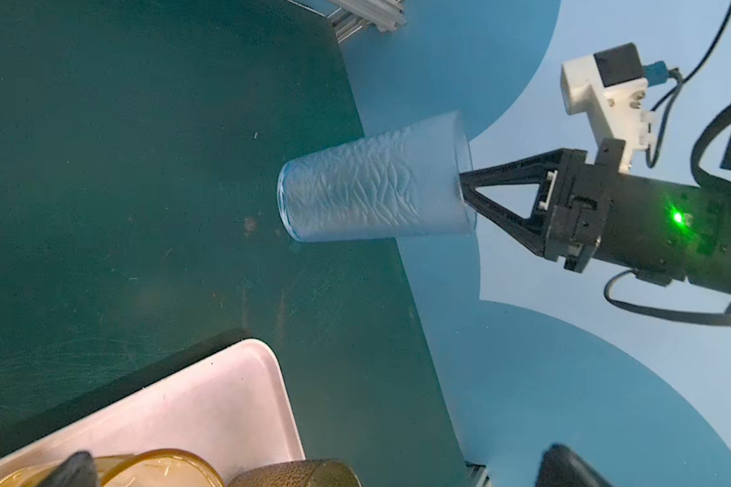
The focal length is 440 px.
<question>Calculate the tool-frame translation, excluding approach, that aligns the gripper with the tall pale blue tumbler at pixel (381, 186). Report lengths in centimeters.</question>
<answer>Go 4.7 cm right and 5.0 cm down.</answer>
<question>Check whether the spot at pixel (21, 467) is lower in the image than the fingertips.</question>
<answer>Yes.</answer>
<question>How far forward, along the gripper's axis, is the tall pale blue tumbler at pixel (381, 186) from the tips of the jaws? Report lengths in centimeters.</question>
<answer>Roughly 23.7 cm ahead of the tips.</answer>
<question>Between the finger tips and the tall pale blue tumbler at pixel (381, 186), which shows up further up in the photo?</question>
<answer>The tall pale blue tumbler at pixel (381, 186) is further up in the photo.</answer>
